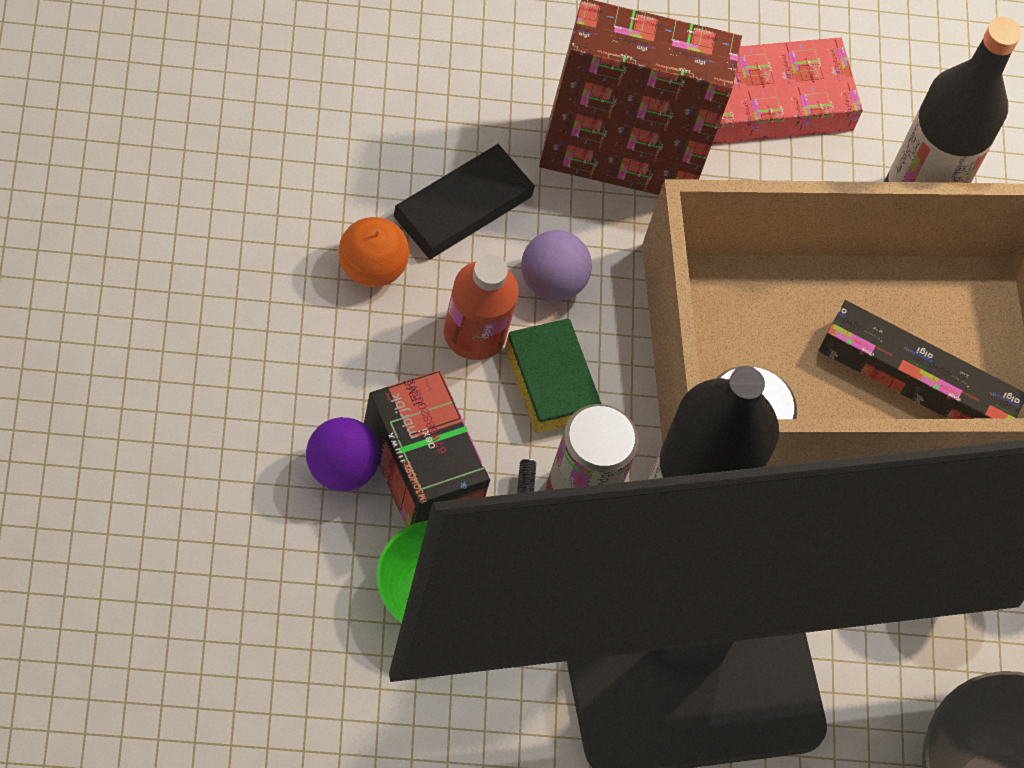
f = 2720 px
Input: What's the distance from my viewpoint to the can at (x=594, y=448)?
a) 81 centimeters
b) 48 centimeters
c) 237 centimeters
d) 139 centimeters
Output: c
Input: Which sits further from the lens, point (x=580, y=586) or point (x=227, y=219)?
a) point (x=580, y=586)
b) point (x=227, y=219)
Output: b
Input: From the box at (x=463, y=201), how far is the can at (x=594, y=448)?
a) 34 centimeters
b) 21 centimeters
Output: a
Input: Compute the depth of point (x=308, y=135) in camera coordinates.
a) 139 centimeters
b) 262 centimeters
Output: b
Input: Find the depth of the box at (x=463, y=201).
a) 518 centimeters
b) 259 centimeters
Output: b
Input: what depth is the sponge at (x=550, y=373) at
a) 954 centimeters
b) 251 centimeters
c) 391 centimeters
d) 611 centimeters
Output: b
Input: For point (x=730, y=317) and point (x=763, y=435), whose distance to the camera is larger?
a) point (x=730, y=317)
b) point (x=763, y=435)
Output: a
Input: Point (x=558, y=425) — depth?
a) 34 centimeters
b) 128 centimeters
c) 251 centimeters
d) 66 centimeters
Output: c
